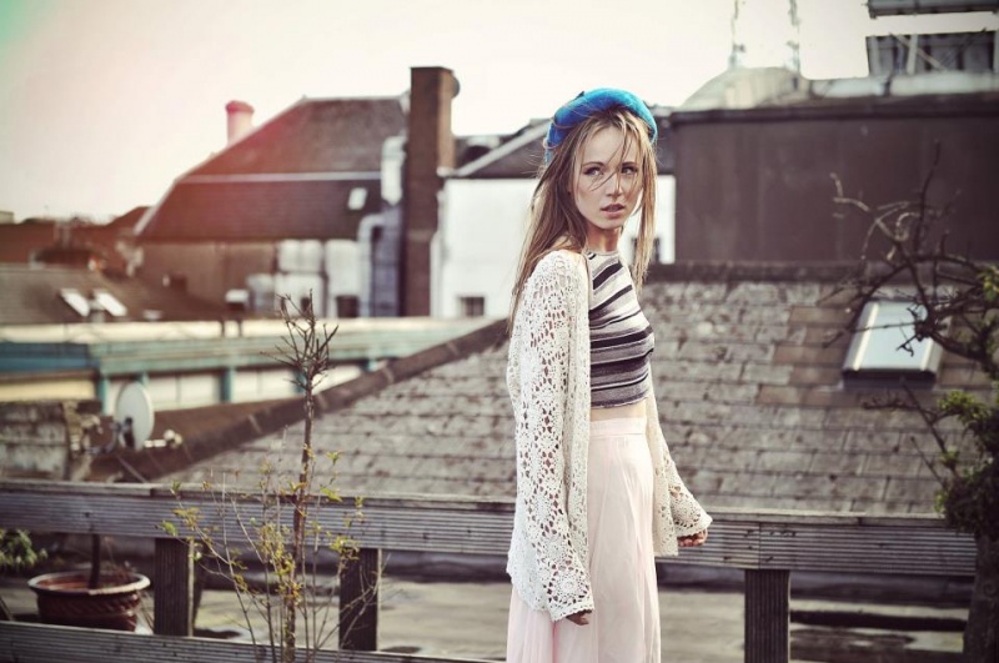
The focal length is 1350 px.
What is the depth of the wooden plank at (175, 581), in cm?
443.4
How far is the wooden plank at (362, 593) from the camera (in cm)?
421.9
